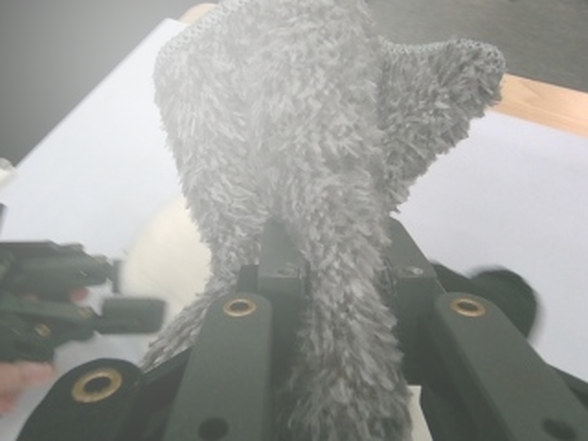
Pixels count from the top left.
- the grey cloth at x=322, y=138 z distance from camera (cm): 9
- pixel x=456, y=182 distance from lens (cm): 32
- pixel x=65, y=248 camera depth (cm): 26
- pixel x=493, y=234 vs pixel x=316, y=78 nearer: pixel x=316, y=78
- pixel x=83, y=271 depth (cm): 25
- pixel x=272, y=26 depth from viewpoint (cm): 9
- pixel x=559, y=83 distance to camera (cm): 111
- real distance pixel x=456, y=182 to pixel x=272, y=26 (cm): 26
